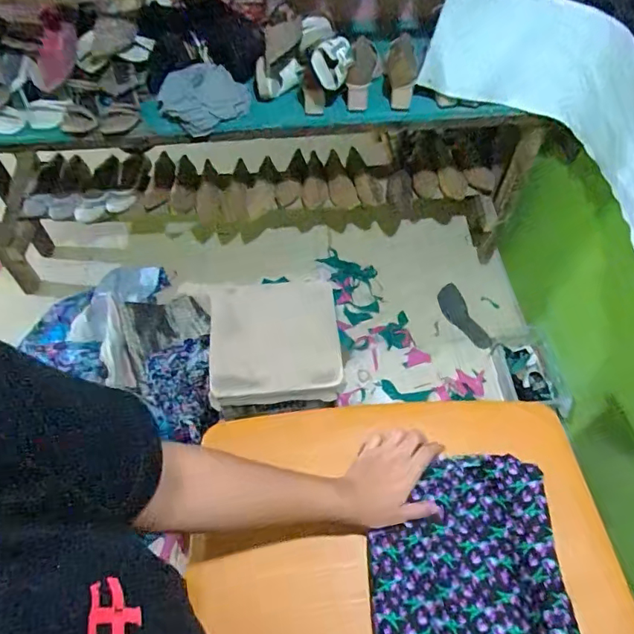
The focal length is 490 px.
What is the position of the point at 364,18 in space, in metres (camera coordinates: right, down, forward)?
(0.117, -0.741, 1.226)

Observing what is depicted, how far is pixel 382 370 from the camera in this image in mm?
1490

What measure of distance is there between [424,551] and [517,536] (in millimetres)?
102

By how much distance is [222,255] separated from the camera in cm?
177.3

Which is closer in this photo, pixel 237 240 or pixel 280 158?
pixel 280 158

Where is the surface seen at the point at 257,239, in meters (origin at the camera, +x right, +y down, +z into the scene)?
(-0.209, -0.273, 1.727)

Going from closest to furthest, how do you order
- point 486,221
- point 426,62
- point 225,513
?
point 225,513, point 426,62, point 486,221

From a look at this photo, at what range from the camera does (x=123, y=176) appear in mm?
1539

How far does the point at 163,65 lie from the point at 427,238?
99.5 centimetres

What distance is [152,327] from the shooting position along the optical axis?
1501mm

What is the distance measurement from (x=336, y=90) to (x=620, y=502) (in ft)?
3.93

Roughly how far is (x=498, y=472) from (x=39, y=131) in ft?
3.72

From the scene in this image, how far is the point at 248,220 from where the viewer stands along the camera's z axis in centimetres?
168.7

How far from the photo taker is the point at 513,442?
634 millimetres

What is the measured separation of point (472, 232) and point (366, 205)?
384mm

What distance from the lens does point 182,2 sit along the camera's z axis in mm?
1027

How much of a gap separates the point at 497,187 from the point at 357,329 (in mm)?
599

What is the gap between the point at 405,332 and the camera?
155.1 cm

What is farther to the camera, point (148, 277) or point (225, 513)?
point (148, 277)

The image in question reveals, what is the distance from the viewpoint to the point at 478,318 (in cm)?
159.2

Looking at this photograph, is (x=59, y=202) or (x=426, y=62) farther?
(x=59, y=202)

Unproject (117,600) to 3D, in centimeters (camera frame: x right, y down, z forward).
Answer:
(-9.2, 13.1, 22.7)

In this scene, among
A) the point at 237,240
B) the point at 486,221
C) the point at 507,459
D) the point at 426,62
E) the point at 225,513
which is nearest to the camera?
the point at 225,513
